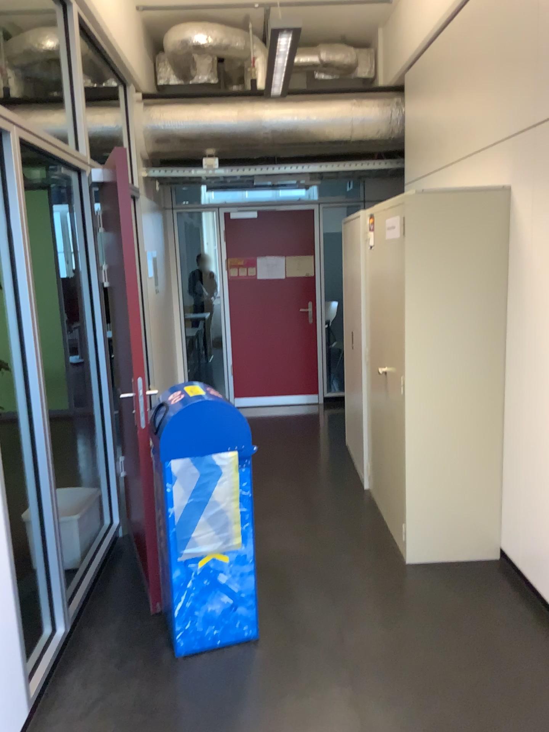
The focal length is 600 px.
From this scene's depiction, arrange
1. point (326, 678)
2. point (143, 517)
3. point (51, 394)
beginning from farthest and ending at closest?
1. point (51, 394)
2. point (143, 517)
3. point (326, 678)

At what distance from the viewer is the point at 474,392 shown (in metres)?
3.08

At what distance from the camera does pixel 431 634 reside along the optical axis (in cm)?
255

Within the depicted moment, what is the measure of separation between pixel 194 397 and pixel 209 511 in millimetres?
474

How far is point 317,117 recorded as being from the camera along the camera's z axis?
490 centimetres

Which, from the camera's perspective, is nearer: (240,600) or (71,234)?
(240,600)

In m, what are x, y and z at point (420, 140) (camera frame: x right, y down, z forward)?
(1.05, -1.55, 4.29)

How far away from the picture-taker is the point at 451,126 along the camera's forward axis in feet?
11.9

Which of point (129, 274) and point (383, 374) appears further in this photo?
point (383, 374)

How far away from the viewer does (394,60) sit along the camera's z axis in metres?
4.82

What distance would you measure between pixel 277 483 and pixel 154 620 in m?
1.65

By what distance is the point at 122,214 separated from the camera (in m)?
2.91

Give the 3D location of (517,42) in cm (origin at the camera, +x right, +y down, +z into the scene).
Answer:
(109, -141, 269)

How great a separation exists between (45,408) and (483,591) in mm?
2391

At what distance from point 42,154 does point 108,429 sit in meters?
1.60

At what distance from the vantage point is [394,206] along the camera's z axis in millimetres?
3434

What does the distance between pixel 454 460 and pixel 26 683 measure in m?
2.17

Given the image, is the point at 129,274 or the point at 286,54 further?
the point at 286,54

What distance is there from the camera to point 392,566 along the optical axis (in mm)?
3115

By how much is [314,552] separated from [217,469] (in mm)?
1125

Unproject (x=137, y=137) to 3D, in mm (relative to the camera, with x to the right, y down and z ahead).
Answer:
(-1086, -1761, 4805)

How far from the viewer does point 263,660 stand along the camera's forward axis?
2430mm

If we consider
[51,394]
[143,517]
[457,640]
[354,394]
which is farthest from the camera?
[354,394]
